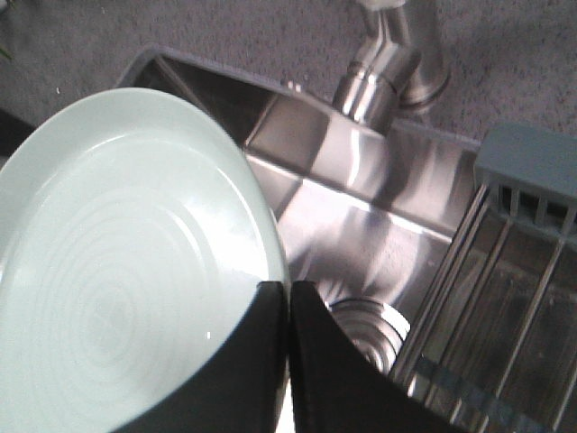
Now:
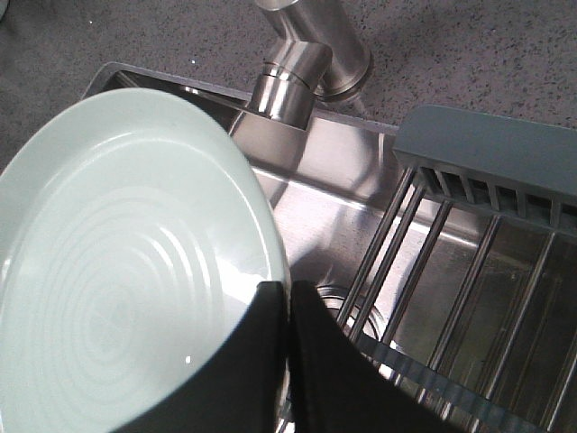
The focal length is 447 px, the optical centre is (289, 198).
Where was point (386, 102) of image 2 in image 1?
[465, 115]
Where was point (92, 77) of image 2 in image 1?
[130, 59]
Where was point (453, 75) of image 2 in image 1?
[538, 93]
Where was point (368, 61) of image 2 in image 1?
[447, 71]
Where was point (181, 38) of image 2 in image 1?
[232, 27]
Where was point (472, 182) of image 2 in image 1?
[548, 206]
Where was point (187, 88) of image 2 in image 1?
[238, 80]
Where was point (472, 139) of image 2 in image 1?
[562, 161]
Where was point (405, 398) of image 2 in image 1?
on the gripper
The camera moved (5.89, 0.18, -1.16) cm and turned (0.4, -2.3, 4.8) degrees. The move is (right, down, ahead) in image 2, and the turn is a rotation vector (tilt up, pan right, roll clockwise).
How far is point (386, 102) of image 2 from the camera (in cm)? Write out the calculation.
In image 1: (465, 115)
Lens distortion: small
Corrected for the turn = (465, 115) rotated by (-0.4, 2.3, -4.8) degrees = (478, 101)
Shift in x = 478 - 386 = 92 px
Pixels from centre = 478 - 289 = 189 px
Depth = (focal length · move right - pixels from centre · move ahead) / shift = (447 · 5.89 - 189 · (-1.16)) / 92 = (2632.83 - (-219.24)) / 92 = 2852.07 / 92 = 31.0 cm
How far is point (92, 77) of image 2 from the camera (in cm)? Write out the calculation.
In image 1: (130, 59)
Lens distortion: small
Corrected for the turn = (130, 59) rotated by (-0.4, 2.3, -4.8) degrees = (140, 77)
Shift in x = 140 - 92 = 48 px
Pixels from centre = 140 - 289 = -149 px
Depth = (focal length · move right - pixels from centre · move ahead) / shift = (447 · 5.89 - (-149) · (-1.16)) / 48 = (2632.83 - 172.84) / 48 = 2459.99 / 48 = 51.2 cm
